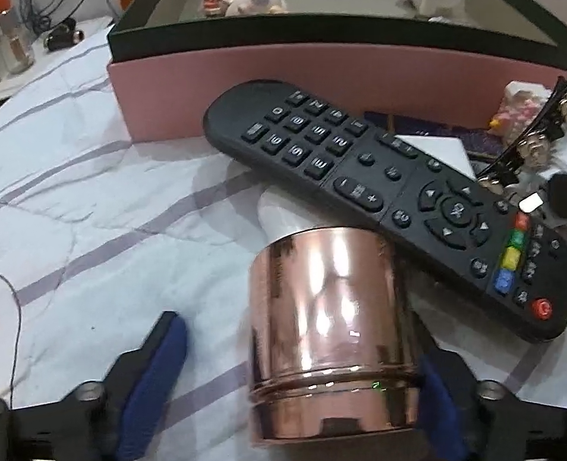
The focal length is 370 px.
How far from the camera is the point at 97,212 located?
0.140 meters

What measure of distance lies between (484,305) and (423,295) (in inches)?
1.10

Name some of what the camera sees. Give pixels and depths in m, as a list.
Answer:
- tin [331,336]: 0.080 m
- striped quilt [70,212]: 0.139 m
- black remote [391,200]: 0.110 m

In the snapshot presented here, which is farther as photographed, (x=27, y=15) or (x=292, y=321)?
(x=27, y=15)

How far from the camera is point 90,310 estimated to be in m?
0.115

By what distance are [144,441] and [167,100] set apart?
0.135 metres

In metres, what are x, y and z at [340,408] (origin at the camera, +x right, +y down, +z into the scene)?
(0.012, 0.039, 0.073)

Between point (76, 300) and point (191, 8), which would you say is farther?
point (191, 8)

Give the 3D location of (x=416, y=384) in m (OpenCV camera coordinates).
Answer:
(0.033, 0.039, 0.082)

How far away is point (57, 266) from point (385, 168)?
5.02 inches

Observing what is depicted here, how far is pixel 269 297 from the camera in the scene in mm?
92

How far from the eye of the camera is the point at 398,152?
121 millimetres

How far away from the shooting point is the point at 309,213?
122 millimetres

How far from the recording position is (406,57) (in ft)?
0.468

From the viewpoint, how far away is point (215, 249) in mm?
131

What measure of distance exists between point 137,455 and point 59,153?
0.152 m

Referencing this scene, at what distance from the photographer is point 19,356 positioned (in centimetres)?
10.2

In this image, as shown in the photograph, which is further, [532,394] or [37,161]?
[37,161]
